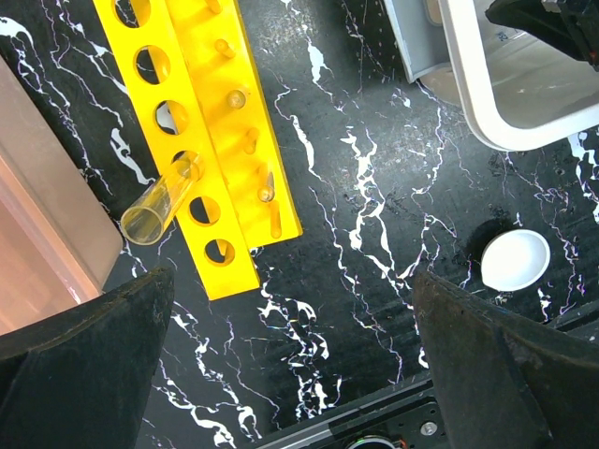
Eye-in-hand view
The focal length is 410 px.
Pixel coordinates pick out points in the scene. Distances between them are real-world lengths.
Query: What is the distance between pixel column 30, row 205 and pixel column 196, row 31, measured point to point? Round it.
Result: About 17 cm
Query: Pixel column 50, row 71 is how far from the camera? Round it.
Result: About 32 cm
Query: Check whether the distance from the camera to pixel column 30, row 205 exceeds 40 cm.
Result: Nope
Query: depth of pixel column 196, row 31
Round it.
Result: About 30 cm
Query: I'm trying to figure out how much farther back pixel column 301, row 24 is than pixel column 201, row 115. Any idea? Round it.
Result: About 7 cm
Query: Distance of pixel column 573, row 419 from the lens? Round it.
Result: About 6 cm
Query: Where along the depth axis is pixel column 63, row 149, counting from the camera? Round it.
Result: About 33 cm
